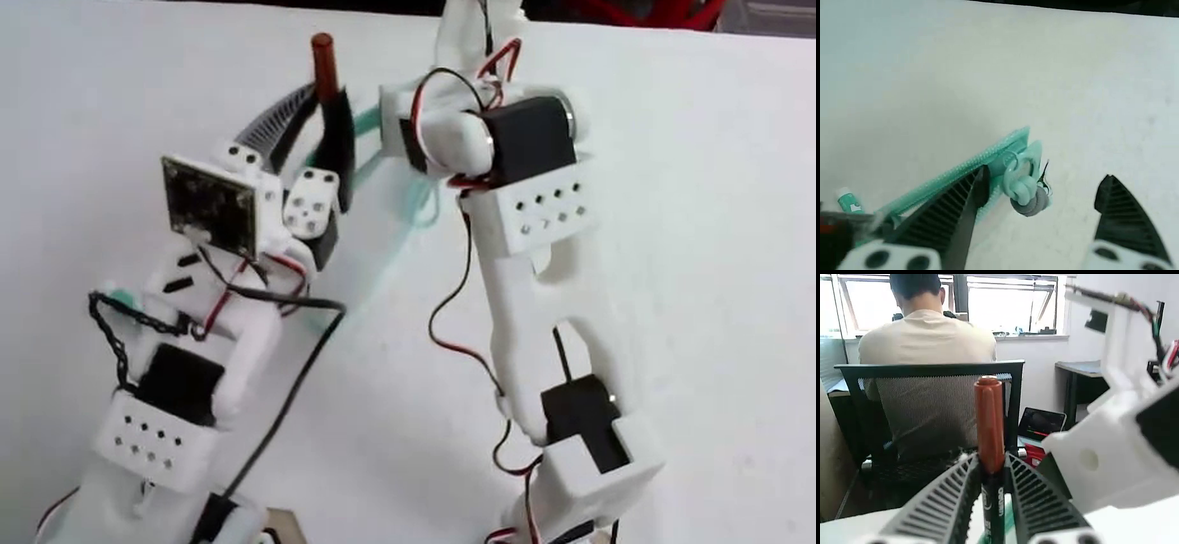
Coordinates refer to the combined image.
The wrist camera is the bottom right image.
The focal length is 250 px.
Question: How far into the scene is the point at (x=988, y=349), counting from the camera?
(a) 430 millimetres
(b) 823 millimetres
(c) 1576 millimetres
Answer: (b) 823 millimetres

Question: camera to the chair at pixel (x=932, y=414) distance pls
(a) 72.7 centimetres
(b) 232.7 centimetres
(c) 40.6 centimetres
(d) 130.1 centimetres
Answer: (a) 72.7 centimetres

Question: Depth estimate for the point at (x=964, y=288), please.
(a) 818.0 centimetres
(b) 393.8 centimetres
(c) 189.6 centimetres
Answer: (c) 189.6 centimetres

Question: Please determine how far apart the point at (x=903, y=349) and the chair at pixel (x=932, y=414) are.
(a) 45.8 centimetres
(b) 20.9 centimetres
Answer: (b) 20.9 centimetres

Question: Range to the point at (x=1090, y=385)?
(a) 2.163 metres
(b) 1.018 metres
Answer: (a) 2.163 metres

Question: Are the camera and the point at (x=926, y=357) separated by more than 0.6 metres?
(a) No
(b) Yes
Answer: (b) Yes

